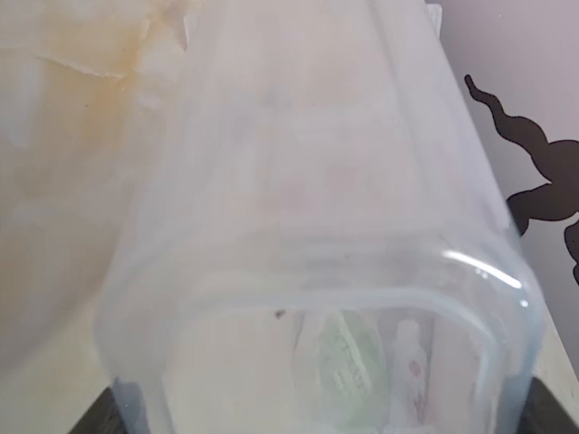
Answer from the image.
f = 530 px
Seen from the camera, which is farther off, the surface at (26, 241) or the surface at (92, 19)?
surface at (92, 19)
I'm trying to figure out if the surface at (7, 2) or the surface at (519, 115) is closer to the camera. Which?
surface at (7, 2)
what depth is the surface at (539, 413) at
Report lengths in cm.
8.8
The surface at (507, 60) closer than 80 centimeters to the lens?
Yes.
Along the viewing direction, how far away is the surface at (535, 182)? Report lengths in cm.
51.8
